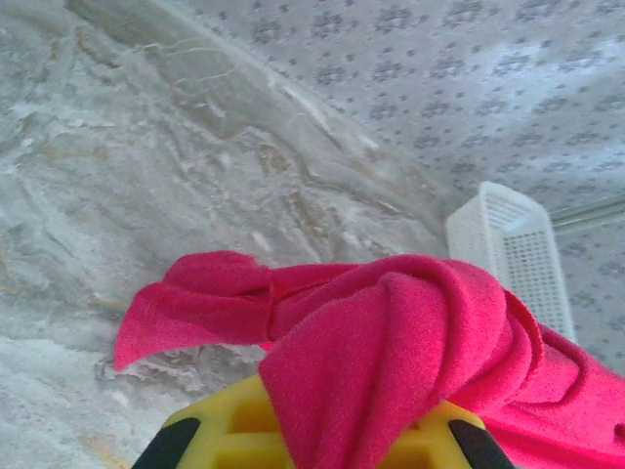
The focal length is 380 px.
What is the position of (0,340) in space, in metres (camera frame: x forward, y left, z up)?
(0.307, 0.257, -0.085)

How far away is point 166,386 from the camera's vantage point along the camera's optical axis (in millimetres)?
373

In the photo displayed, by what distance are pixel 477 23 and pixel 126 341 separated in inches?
21.44

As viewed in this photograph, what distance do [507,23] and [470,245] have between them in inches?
13.39

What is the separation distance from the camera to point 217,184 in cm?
46.4

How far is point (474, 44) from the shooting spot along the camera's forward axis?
0.515 metres

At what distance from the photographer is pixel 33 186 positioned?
1.141 feet

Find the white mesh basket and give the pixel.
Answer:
[522,249]

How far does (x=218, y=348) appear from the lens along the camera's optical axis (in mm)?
414

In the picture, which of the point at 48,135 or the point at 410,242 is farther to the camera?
the point at 410,242

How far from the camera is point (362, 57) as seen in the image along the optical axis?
553 millimetres

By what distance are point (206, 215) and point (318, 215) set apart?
0.552 feet

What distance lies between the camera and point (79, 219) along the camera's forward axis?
1.193 feet

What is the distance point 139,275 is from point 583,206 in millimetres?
903

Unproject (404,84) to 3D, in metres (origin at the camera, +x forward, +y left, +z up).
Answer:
(0.592, -0.136, 0.234)

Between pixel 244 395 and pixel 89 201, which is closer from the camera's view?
pixel 244 395

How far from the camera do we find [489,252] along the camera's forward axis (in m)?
0.612

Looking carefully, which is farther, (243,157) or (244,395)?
(243,157)
